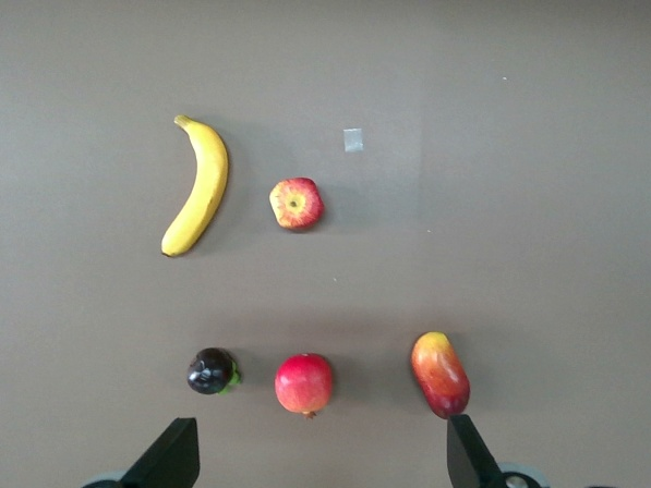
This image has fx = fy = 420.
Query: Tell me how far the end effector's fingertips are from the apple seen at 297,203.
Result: 15.3 in
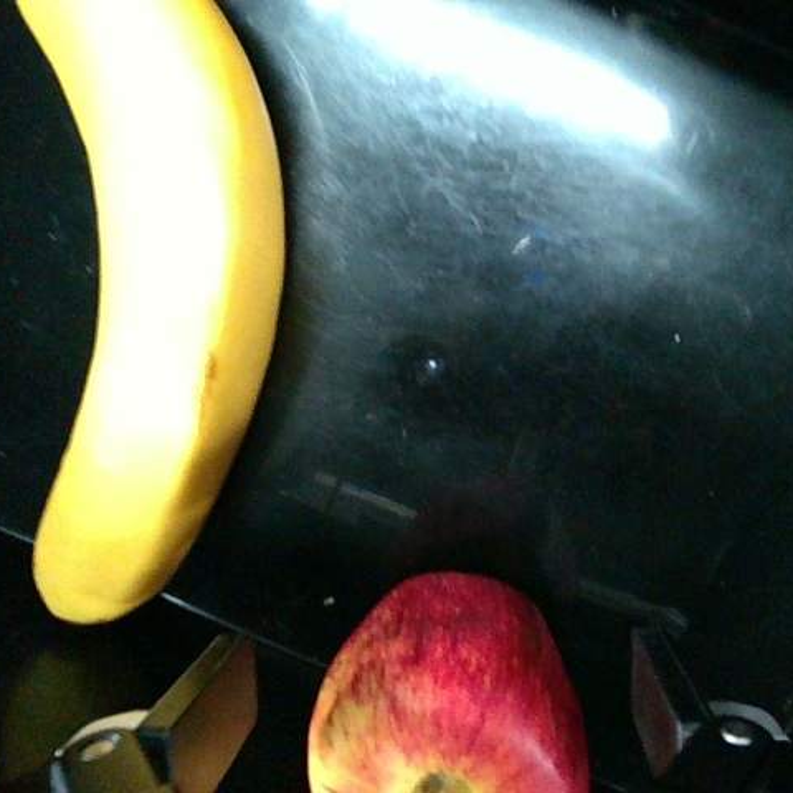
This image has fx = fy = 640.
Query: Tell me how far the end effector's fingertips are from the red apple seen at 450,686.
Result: 0.6 in
